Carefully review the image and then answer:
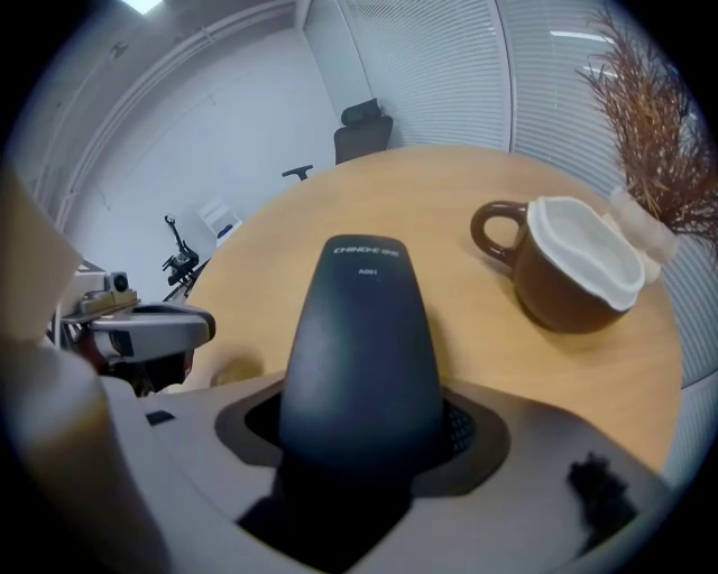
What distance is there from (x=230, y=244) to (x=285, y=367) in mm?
433

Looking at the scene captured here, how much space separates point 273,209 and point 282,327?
1.508 ft

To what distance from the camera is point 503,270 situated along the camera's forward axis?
13.2cm

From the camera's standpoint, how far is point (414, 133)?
0.84 meters

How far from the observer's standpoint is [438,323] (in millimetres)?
125

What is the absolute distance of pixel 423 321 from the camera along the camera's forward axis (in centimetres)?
7.7

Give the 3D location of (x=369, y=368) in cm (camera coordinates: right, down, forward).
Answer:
(0.3, 3.1, 6.1)

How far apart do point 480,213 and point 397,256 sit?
82mm

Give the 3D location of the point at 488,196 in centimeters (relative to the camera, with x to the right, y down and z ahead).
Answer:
(20.1, -14.4, 21.2)

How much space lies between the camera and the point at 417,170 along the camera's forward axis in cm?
34.6

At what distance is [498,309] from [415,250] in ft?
0.33

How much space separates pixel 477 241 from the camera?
127mm

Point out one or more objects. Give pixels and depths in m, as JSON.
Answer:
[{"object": "telephone", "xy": [359, 336], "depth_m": 0.067}]

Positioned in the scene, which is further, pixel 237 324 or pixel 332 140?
pixel 332 140

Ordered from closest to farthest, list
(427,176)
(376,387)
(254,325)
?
(376,387)
(254,325)
(427,176)

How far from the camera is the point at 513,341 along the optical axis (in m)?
0.10

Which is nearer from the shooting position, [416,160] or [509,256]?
[509,256]

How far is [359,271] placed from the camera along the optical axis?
0.09 m
